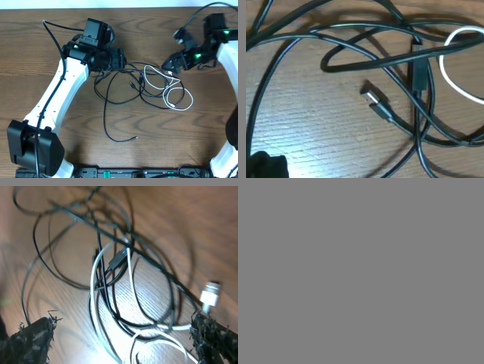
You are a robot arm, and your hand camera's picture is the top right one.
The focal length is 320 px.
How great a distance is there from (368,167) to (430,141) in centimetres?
6.2

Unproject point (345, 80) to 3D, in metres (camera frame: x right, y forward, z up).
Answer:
(-0.015, 0.267, 0.007)

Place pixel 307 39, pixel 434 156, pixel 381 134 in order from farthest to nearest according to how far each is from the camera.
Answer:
1. pixel 434 156
2. pixel 381 134
3. pixel 307 39

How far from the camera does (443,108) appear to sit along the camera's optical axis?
0.301 meters

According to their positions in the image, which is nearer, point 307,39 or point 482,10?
point 307,39

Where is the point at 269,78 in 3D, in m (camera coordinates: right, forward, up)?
(-0.070, 0.247, 0.008)

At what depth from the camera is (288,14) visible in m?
0.243

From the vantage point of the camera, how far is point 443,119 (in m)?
0.303

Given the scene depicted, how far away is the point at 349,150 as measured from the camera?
0.916 feet

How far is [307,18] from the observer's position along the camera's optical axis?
0.816 feet

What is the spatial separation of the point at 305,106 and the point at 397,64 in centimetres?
8.2

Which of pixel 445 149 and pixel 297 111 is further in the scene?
pixel 445 149

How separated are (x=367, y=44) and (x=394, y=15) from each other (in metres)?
0.033

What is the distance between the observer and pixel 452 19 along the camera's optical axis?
0.288 metres

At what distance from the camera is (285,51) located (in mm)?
246

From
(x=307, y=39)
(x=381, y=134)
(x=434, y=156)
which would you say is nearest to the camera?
(x=307, y=39)

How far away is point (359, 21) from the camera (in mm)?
256

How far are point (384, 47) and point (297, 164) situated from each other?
0.385 ft

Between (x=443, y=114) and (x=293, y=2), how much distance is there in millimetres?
167

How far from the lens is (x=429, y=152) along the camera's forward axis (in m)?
0.305

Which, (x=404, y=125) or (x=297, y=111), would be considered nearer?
(x=297, y=111)

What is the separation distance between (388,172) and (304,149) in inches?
3.05

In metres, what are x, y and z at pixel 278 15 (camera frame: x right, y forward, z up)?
(-0.064, 0.242, 0.055)
